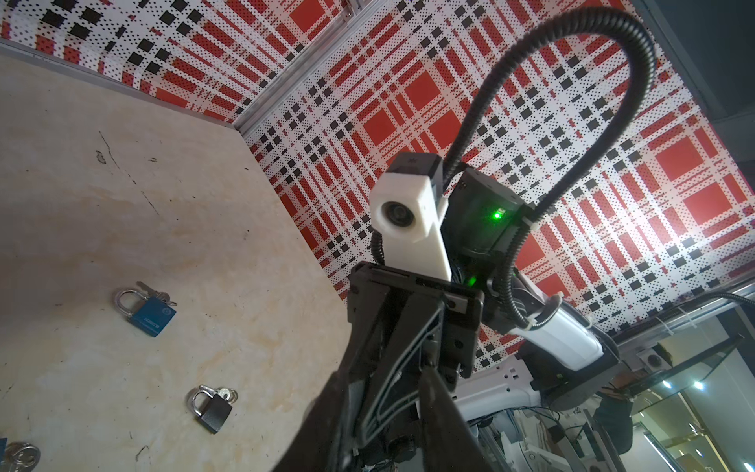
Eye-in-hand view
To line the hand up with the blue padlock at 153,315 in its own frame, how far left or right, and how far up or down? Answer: 27.8 cm left / 14.2 cm down.
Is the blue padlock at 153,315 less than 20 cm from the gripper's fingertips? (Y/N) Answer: N.
